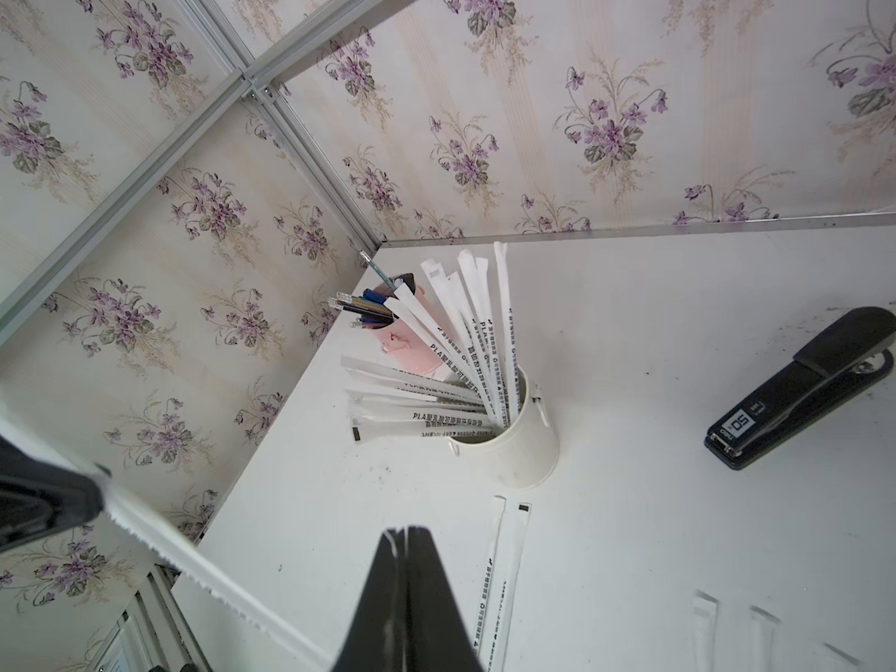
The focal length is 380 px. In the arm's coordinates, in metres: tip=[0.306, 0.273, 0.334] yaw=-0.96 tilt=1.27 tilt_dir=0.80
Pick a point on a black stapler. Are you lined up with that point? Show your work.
Black stapler: pixel (799, 390)
Spot straight below the gripper: (611, 661)
Error right in the image ≈ 0.195 m
Error up in the image ≈ 0.146 m
Image right, in the arm's axes = (cos(yaw), sin(yaw)) = (cos(-0.96), sin(-0.96)) = (0.574, -0.819)
Image up, in the arm's axes = (-sin(yaw), cos(yaw)) = (0.819, 0.574)
Move = error right × image right + error up × image up = 0.195 × (0.574, -0.819) + 0.146 × (0.819, 0.574) = (0.232, -0.076) m
New position = tip + move = (0.306, 0.273) + (0.232, -0.076) = (0.538, 0.197) m
Length of the move = √(0.232² + (-0.076)²) = 0.244 m
Lined up (within 0.02 m)? 0.244 ≥ 0.02, so no
